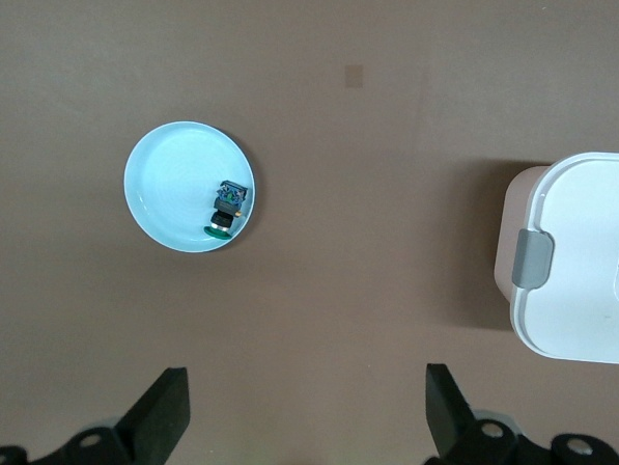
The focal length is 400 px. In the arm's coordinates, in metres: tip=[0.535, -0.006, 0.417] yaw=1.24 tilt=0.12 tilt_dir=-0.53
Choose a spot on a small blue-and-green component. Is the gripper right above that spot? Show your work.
Small blue-and-green component: pixel (228, 208)
Going straight down, the gripper lands at: (334, 201)
Error right in the picture ≈ -0.146 m
Error up in the picture ≈ -0.002 m
Picture right, in the arm's axes = (cos(yaw), sin(yaw)) = (cos(1.24), sin(1.24)) = (0.325, 0.946)
Picture up, in the arm's axes = (-sin(yaw), cos(yaw)) = (-0.946, 0.325)
Move = error right × picture right + error up × picture up = -0.146 × (0.325, 0.946) + (-0.002) × (-0.946, 0.325) = (-0.046, -0.139) m
New position = tip + move = (0.535, -0.006) + (-0.046, -0.139) = (0.489, -0.145) m
Length of the move = √((-0.046)² + (-0.139)²) = 0.146 m
Lined up (within 0.02 m)? 0.146 ≥ 0.02, so no
